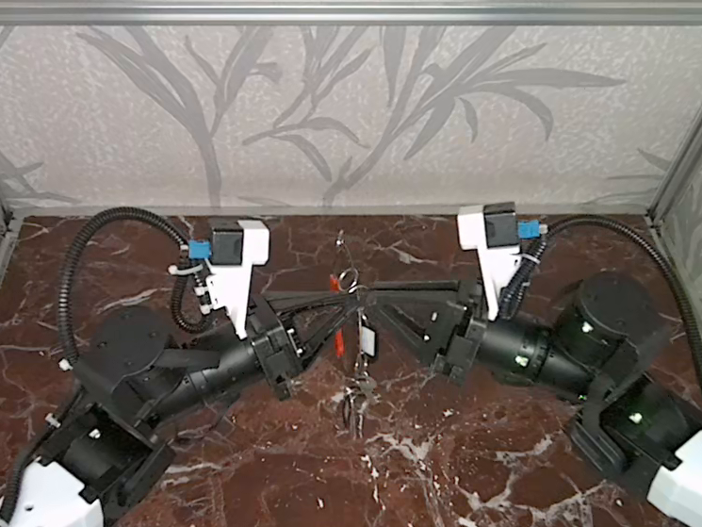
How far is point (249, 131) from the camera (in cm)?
115.9
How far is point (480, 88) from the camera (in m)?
1.10
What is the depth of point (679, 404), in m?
0.54
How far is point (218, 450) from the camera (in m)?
0.95
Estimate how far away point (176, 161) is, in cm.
120.4
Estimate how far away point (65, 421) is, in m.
0.57
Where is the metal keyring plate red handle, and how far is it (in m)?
(350, 288), 0.612 m
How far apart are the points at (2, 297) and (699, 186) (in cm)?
118.5
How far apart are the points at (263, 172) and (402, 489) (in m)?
0.59
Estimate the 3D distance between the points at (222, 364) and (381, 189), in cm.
75.0
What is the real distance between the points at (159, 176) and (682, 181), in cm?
91.0
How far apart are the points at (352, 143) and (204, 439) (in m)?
0.55
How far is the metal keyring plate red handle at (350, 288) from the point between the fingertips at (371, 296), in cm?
2.5
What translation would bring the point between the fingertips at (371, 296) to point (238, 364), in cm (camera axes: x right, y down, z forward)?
-11.5, 5.4, -5.3
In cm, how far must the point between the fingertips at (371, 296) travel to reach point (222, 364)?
15.0
